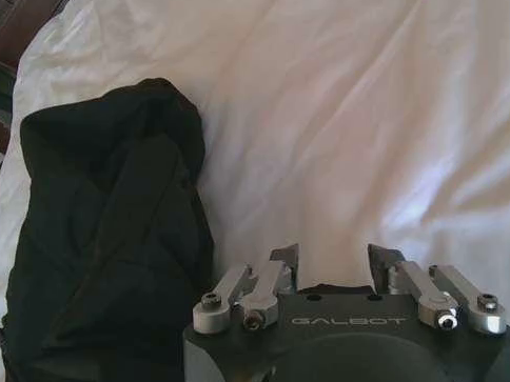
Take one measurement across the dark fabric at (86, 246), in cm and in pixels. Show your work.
Real size ≈ 16.8 cm
Edge pixels: (19, 239), (211, 260)
Size in the image = √((211 − 19)² + (260 − 239)²) = 193 px
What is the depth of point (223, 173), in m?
0.40
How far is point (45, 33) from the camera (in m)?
1.34
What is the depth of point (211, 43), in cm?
52.7
